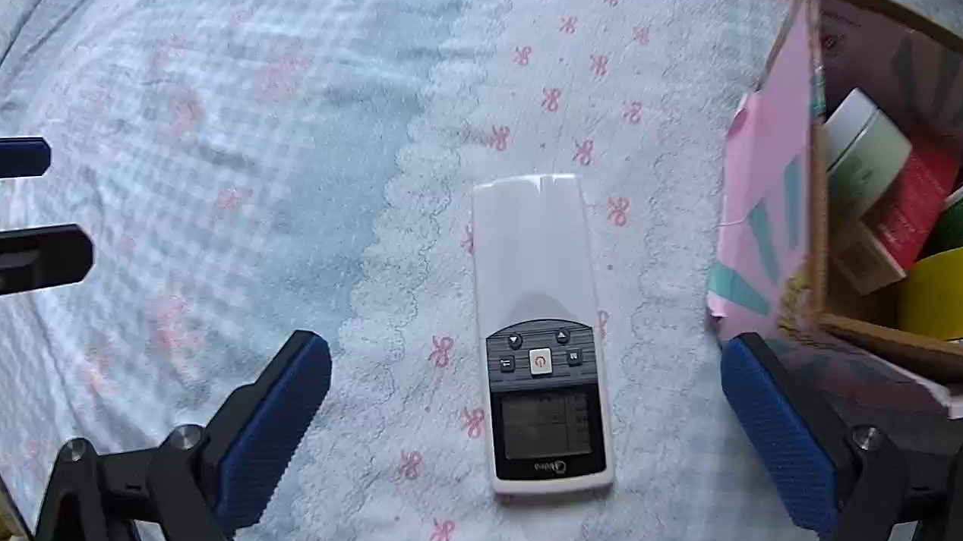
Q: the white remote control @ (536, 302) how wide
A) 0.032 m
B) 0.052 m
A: B
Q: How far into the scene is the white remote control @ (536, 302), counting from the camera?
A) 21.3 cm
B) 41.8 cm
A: A
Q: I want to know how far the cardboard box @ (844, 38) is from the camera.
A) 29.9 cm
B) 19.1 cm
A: B
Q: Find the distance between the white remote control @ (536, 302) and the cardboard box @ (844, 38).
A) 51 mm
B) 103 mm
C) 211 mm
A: C
